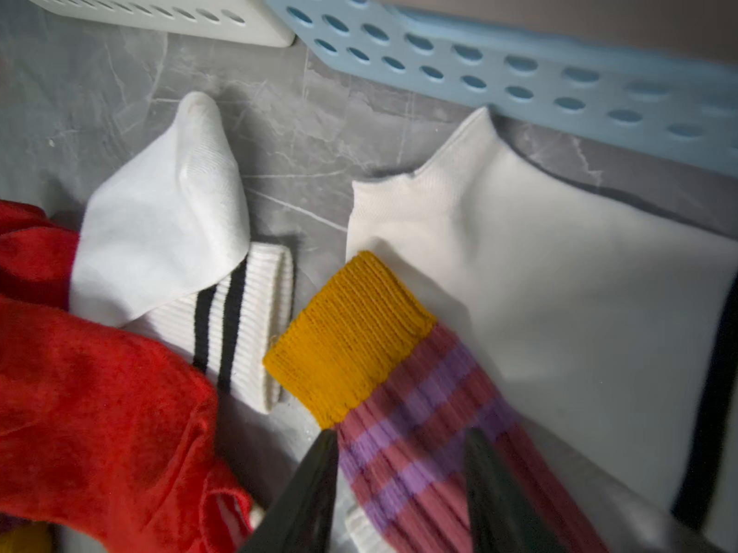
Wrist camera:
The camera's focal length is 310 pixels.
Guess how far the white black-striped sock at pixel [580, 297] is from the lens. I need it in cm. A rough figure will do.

approximately 11 centimetres

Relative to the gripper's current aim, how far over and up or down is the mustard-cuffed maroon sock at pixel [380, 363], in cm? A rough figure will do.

left by 0 centimetres, then up by 1 centimetre

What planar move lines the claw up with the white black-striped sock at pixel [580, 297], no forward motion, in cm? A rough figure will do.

right by 7 centimetres, then up by 3 centimetres

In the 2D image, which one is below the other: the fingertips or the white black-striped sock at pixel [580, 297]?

the fingertips

